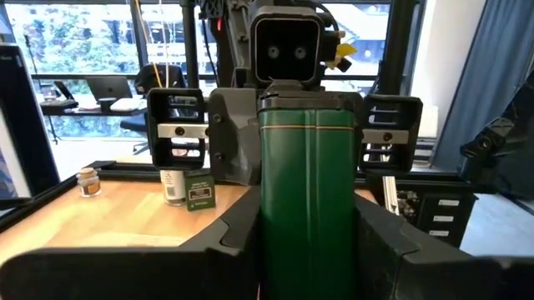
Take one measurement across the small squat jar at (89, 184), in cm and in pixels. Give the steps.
Real size ≈ 6.5 cm
Opposite edges: (85, 168), (92, 196)
Size in pixels = √((92 − 85)² + (196 − 168)²) = 29 px
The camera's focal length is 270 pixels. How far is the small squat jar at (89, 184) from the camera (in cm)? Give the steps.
Distance from the camera = focal length × real size ÷ size in pixels = 270 × 6.5 ÷ 29 = 60.5 cm
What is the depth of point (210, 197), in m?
0.559
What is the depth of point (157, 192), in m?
0.633
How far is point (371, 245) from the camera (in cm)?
7.3
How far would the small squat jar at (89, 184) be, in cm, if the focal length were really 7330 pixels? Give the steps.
Distance from the camera = focal length × real size ÷ size in pixels = 7330 × 6.5 ÷ 29 = 1642.9 cm
